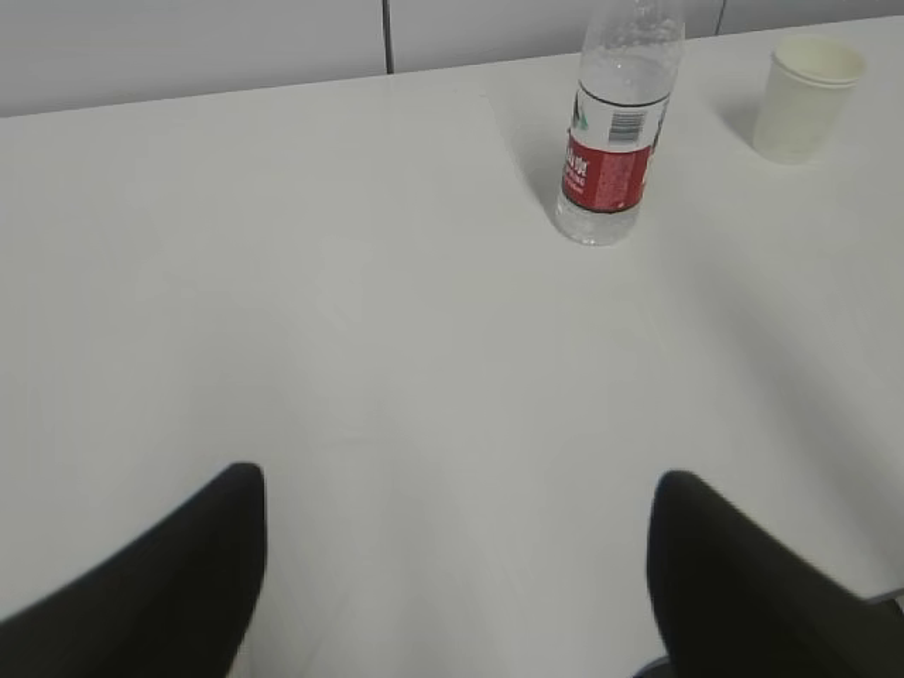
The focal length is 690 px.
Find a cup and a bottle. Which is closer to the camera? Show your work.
Cup: at (814, 74), depth ≈ 54.9 cm
Bottle: at (636, 36), depth ≈ 41.7 cm
Comparison: 41.7 < 54.9
Closer: bottle
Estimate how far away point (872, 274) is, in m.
0.521
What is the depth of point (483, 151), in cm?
63.6
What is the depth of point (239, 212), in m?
0.576
